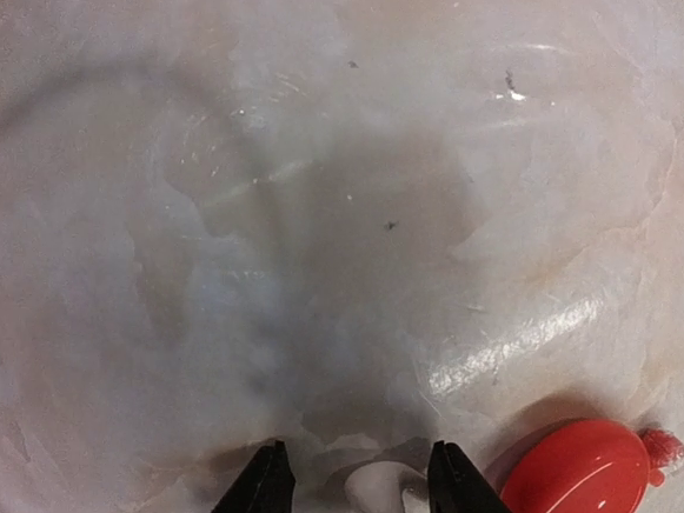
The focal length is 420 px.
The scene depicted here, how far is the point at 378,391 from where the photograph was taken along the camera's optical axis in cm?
9.5

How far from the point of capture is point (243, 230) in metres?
0.09

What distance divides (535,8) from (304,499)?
0.14 meters

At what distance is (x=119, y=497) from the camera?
9.6cm

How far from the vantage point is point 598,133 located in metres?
0.09

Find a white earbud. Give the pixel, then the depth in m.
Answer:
(382,493), 0.094 m

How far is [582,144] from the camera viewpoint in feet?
0.29

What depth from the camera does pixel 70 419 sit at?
92 millimetres

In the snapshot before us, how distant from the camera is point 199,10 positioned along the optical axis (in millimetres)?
80

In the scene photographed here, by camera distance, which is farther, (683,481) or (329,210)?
(683,481)

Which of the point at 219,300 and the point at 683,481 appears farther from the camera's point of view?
the point at 683,481

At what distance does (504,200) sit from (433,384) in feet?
0.15

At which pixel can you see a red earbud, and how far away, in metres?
(664,446), 0.093 metres

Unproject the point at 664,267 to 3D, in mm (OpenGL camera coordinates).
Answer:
(94, -3, -96)

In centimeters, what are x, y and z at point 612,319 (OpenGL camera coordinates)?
(7.4, -1.7, -9.7)

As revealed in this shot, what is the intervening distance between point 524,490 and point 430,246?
2.71 inches

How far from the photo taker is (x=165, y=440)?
9.4 cm

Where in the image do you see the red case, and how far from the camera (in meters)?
[583,493], 0.083 meters

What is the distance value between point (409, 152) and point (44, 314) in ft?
0.32

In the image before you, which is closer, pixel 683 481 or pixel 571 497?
pixel 571 497
